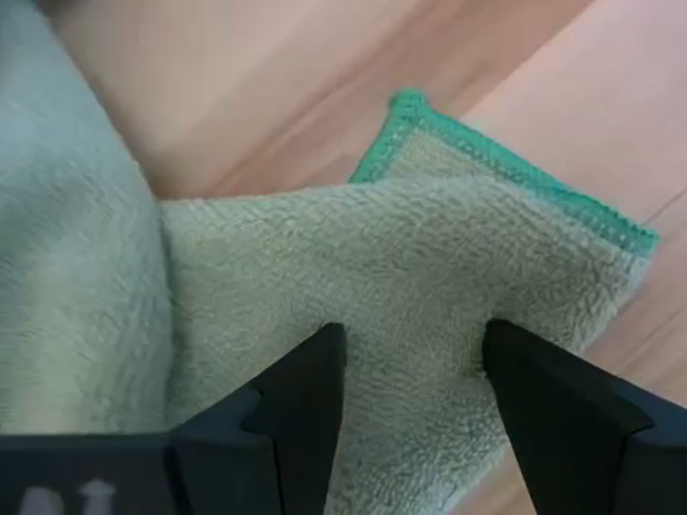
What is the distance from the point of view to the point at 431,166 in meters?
0.101

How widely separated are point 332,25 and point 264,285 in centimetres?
6.0

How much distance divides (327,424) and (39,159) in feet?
0.269

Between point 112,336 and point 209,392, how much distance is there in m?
0.025

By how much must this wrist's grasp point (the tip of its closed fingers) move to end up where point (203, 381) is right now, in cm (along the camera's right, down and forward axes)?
(-4.9, 0.9, 0.1)

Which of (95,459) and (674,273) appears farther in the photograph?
(674,273)

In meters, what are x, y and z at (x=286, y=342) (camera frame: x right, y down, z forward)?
(-0.013, 0.019, 0.106)

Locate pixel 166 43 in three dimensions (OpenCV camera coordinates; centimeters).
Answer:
(-4.1, -5.0, 11.2)

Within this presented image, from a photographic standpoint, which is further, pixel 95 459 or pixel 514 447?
pixel 514 447

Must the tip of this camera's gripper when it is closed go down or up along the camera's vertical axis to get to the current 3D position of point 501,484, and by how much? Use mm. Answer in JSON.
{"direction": "down", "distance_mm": 32}

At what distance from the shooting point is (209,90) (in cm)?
11.0

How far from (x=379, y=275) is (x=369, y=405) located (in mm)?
30

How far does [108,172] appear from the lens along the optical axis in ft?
0.342

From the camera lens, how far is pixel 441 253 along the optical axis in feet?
0.324

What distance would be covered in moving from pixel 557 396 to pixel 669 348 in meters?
0.043

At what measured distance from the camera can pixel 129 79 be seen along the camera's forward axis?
0.373ft

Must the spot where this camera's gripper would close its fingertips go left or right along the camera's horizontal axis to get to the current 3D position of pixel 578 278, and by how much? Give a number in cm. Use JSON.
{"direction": "right", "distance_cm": 3.3}

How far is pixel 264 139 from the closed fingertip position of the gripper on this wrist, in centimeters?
5.9

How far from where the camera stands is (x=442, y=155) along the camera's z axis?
0.101m

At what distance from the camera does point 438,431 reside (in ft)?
0.339

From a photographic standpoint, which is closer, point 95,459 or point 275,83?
point 95,459

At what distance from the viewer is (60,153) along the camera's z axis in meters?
0.103

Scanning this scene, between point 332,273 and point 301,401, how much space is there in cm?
3.9

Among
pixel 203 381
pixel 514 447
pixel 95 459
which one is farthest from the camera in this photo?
pixel 203 381

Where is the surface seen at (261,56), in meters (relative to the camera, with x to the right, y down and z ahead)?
(-0.019, -0.046, 0.108)

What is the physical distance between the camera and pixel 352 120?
0.344ft

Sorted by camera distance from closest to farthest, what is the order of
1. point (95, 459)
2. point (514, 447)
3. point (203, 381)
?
point (95, 459), point (514, 447), point (203, 381)
